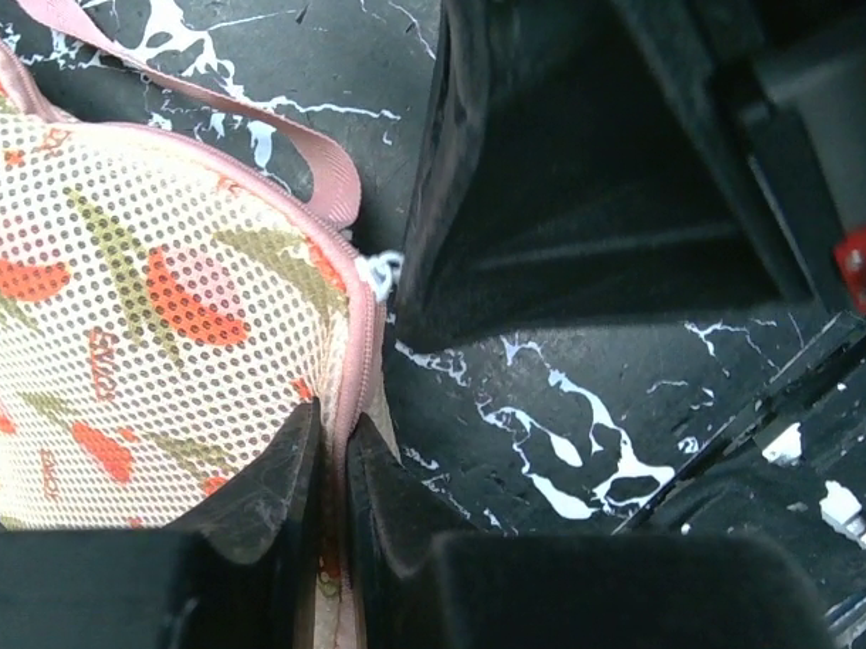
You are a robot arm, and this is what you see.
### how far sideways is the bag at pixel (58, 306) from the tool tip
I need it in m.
Left 0.07 meters.

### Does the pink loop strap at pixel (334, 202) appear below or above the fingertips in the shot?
Above.

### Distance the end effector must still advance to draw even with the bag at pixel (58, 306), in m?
0.03 meters.

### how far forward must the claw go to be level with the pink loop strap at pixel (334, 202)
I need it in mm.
90 millimeters.

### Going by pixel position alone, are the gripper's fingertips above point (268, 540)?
Yes.

